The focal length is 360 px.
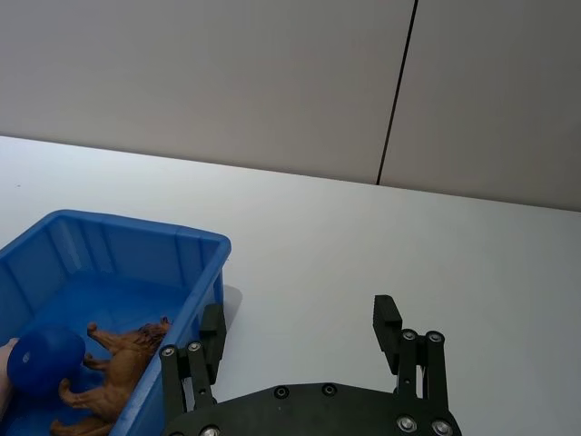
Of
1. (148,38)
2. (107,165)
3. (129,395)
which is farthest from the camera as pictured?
(107,165)

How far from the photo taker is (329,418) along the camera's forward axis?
0.345 ft

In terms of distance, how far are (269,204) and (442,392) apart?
0.38 meters

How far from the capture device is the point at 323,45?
0.46m

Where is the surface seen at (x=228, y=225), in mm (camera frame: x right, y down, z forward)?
(-76, 9, 450)

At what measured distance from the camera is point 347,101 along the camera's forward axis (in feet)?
1.63

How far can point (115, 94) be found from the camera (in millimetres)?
545

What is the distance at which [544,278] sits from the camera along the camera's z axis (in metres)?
0.40

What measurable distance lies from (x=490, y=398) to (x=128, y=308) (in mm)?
322

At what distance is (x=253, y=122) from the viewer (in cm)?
53.8

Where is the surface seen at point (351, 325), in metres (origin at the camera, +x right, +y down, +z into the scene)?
(0.059, 0.101, 0.337)

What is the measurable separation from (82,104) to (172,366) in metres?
0.56

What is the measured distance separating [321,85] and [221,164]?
0.20 metres

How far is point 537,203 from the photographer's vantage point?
20.79 inches

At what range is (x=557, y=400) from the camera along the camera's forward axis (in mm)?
287

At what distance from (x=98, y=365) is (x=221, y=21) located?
422mm

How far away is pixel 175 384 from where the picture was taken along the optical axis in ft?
0.43

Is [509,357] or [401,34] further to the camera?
[401,34]

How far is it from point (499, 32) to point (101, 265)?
51.5cm

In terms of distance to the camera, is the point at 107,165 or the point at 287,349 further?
the point at 107,165

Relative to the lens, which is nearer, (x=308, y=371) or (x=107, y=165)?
(x=308, y=371)

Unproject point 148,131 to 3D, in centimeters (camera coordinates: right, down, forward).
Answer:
(-22.7, -14.1, 57.4)

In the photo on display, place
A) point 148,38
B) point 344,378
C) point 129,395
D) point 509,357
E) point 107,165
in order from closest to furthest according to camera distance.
point 129,395 < point 344,378 < point 509,357 < point 148,38 < point 107,165
